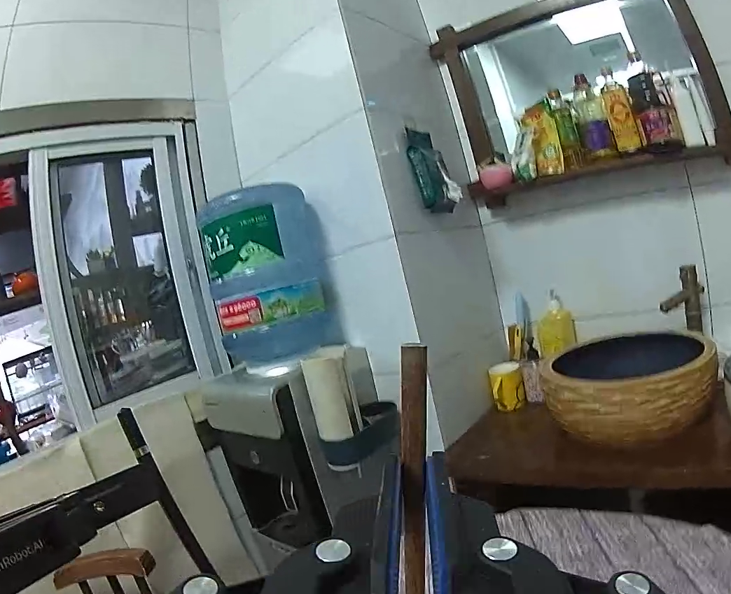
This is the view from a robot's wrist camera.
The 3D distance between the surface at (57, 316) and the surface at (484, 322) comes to 1.07 m.
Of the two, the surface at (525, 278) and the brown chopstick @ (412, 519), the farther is the surface at (525, 278).
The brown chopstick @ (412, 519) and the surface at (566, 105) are 1.07 m apart.
